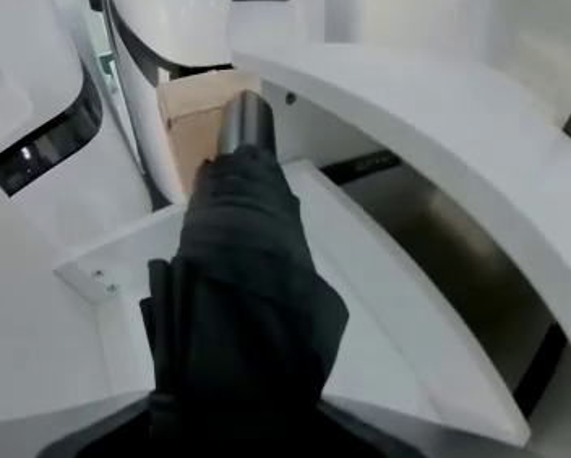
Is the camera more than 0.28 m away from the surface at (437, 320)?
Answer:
No
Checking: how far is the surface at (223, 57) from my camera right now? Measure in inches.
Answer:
19.2 in
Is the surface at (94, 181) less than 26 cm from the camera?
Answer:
No
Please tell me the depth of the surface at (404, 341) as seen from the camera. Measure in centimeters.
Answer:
21.3 cm
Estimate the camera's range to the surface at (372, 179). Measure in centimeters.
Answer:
38.2 cm
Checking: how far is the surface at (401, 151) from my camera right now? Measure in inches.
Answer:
4.3 in
